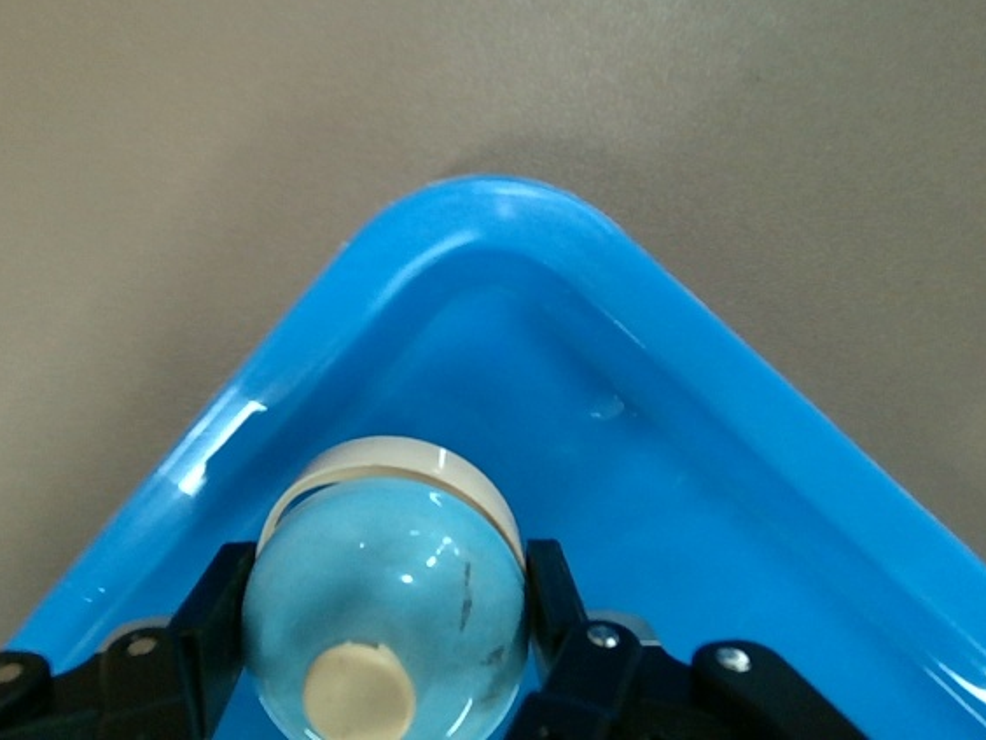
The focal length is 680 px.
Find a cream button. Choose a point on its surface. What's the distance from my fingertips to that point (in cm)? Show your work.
Where the fingertips would meet: at (389, 569), depth: about 16.4 cm
Cream button: at (361, 695), depth: about 11.5 cm
Forward = object depth - fingertip depth = 11.5 - 16.4 = -4.9 cm
Right of the fingertips: about -0.2 cm
Down from the fingertips: about 0.4 cm
Total distance = sqrt(forward^2 + right^2 + down^2) = sqrt((-4.9)^2 + (-0.2)^2 + 0.4^2) = 4.9 cm
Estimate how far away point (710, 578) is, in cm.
17.2
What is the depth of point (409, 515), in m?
0.128
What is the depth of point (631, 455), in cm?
16.9
